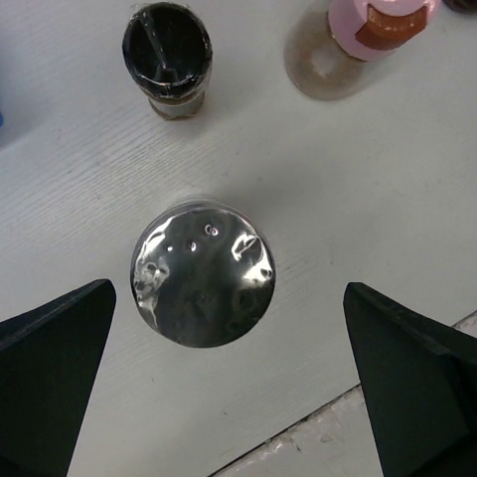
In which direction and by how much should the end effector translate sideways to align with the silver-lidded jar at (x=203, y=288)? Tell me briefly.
About 0.9 centimeters to the left.
